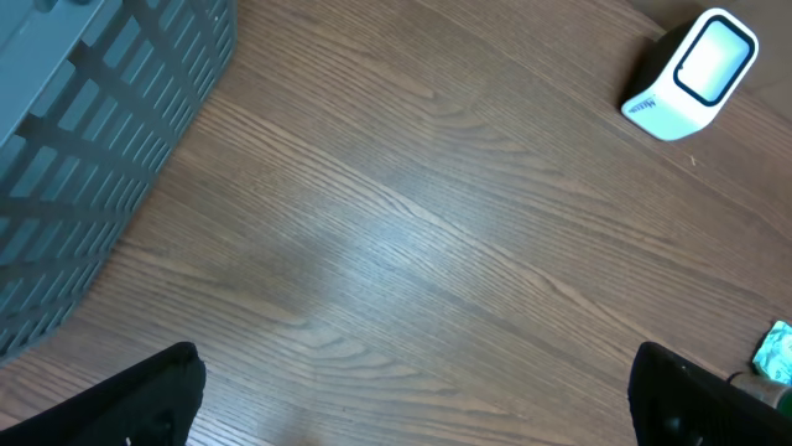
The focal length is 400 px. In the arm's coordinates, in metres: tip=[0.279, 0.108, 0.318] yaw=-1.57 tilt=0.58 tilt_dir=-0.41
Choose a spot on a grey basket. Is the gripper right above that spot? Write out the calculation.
Grey basket: pixel (114, 63)
Where the gripper would land: (315, 278)
Gap right in the picture ~ -0.111 m
Gap up in the picture ~ 0.116 m
Picture right, in the arm's axes = (cos(yaw), sin(yaw)) = (cos(-1.57), sin(-1.57)) = (0.001, -1.000)
Picture up, in the arm's axes = (-sin(yaw), cos(yaw)) = (1.000, 0.001)
Move = gap right * picture right + gap up * picture up = -0.111 * (0.001, -1.000) + 0.116 * (1.000, 0.001) = (0.116, 0.111) m
Goal = tip + move = (0.279, 0.108) + (0.116, 0.111) = (0.395, 0.219) m
Distance to move = sqrt(0.116**2 + 0.111**2) = 0.161 m
Lined up (within 0.02 m)? 0.161 >= 0.02, so no
